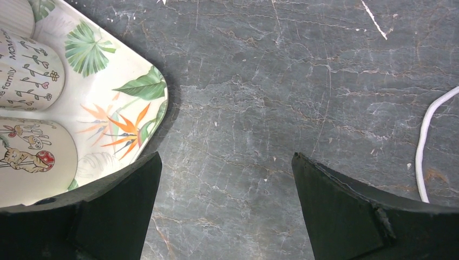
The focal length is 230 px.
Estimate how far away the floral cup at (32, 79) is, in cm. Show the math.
Physical span ≈ 8.0 cm
Edge pixels: (32, 39), (32, 110)
Span in pixels = 110 - 39 = 71 px
Distance = focal length * physical span / span in pixels = 230 * 8.0 / 71 = 25.9 cm
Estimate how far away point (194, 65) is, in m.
0.263
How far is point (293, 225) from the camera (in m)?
0.237
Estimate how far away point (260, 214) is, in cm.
24.4
